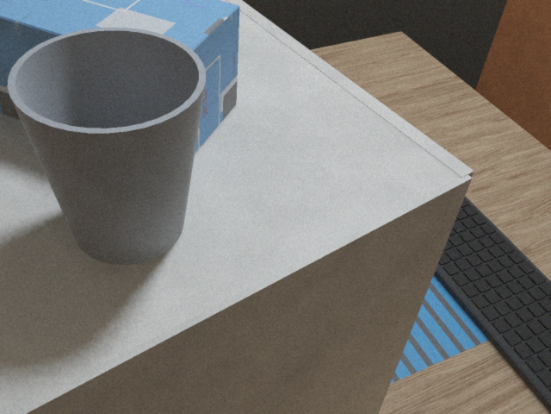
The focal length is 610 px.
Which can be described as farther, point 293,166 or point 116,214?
point 293,166

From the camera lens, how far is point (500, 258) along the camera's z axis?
804 millimetres

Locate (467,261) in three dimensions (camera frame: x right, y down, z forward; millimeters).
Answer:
(252, 72, 799)

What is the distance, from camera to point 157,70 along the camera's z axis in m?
0.291

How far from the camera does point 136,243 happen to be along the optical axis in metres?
0.287

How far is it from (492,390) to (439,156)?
41.0 centimetres

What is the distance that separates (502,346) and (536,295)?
0.098 m

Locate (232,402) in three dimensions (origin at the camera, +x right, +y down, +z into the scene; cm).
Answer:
(-2.5, 11.3, 35.5)

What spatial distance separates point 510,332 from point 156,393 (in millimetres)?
544

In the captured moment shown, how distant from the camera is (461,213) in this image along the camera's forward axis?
86.1 centimetres

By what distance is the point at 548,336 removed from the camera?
0.720m

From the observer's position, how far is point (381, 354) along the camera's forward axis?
0.469 m

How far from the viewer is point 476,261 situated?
2.614ft

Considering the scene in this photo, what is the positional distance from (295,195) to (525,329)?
49.9cm

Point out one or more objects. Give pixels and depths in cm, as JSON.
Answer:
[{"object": "keyboard", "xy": [500, 296], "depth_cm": 75.9}, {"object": "cup", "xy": [121, 166], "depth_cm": 24.4}]

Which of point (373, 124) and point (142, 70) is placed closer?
point (142, 70)

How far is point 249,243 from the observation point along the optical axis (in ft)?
1.034
